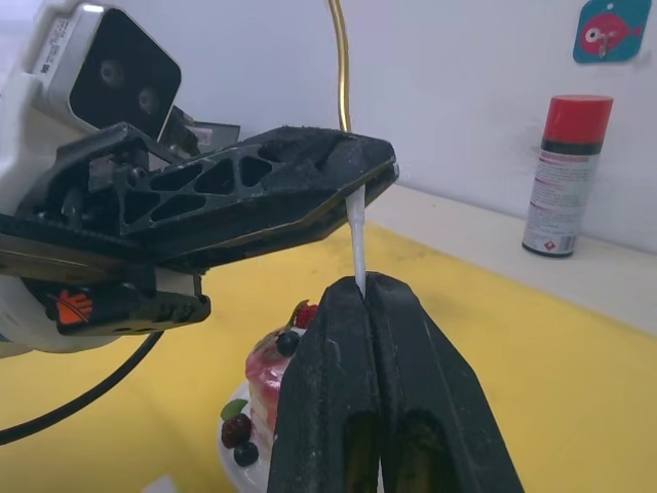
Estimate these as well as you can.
Pixel (630, 90) is how far from the camera? Use a full sentence.
Answer: The range from the camera to pixel (630, 90) is 47.7 centimetres.
Pixel (246, 229) is how far from the camera? Use a full sentence.
Answer: The range from the camera to pixel (246, 229) is 10.4 centimetres.
Pixel (223, 251) is how far from the camera? Use a full sentence.
Answer: The range from the camera to pixel (223, 251) is 11.8 centimetres.
Pixel (583, 169) is how far from the camera? Use a full sentence.
Answer: The range from the camera to pixel (583, 169) is 45.3 centimetres.
Pixel (480, 282) is how far from the camera? Use a full sentence.
Answer: The range from the camera to pixel (480, 282) is 42.3 centimetres.
Pixel (197, 234) is how far from the camera? Use a full sentence.
Answer: The range from the camera to pixel (197, 234) is 10.6 centimetres.
Between pixel (630, 90) and pixel (197, 234), how far is it? Use a full sentence.
Answer: The real-world distance between pixel (197, 234) and pixel (630, 90) is approximately 57.4 centimetres.
